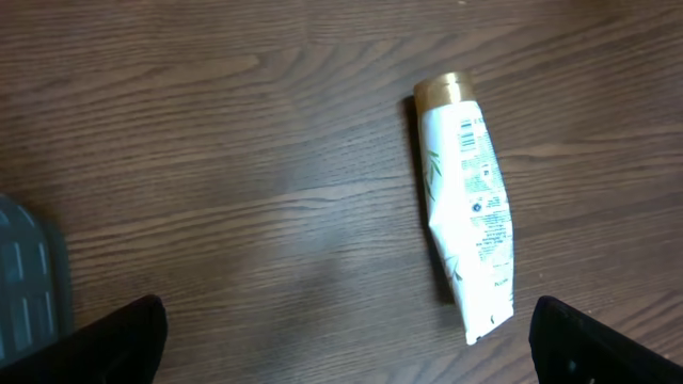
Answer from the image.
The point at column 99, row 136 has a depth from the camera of 27.1 centimeters.
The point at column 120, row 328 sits 7.5 centimeters from the camera.
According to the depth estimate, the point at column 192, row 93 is 28.5 centimeters from the camera.
